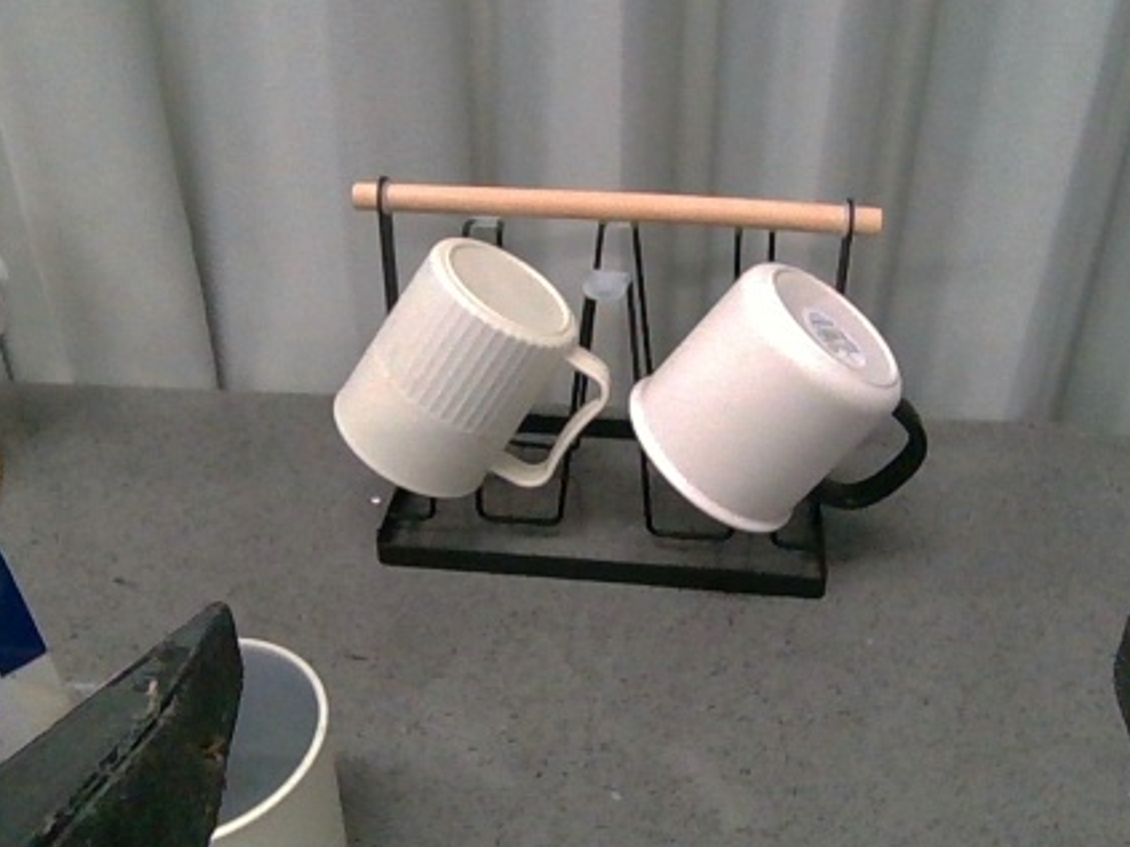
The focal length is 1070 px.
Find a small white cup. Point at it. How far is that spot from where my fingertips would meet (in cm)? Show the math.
Where the fingertips would meet: pixel (653, 631), depth ≈ 10.0 cm
Small white cup: pixel (786, 378), depth ≈ 43.0 cm
Ahead = object depth - fingertip depth = 43.0 - 10.0 = 33.0 cm
Right of the fingertips ≈ 7.9 cm
Down from the fingertips ≈ -2.8 cm
Distance = √(ahead² + right² + down²) = √(33.0² + 7.9² + (-2.8)²) = 34.0 cm
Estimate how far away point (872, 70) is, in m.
0.591
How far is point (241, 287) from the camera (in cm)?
67.6
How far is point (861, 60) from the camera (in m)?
0.578
